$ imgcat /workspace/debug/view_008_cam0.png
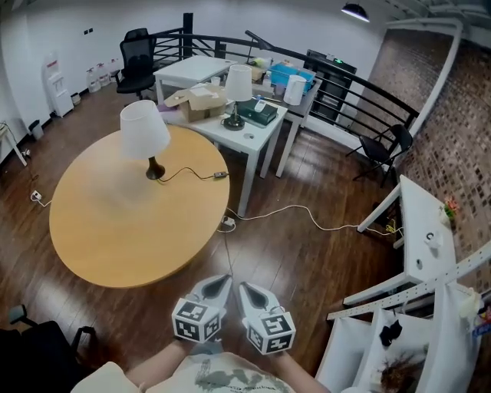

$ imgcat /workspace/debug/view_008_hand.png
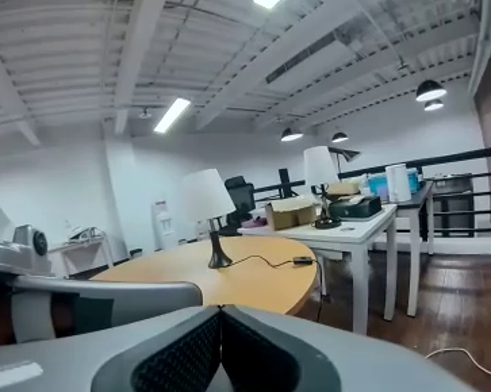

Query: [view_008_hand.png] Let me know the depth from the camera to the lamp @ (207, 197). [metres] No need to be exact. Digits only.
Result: 0.7
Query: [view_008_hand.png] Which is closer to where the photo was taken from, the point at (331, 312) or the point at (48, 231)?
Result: point at (331, 312)
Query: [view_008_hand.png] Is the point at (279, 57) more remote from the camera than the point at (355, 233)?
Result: yes
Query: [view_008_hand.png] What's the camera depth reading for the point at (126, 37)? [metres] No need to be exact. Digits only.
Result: 1.7
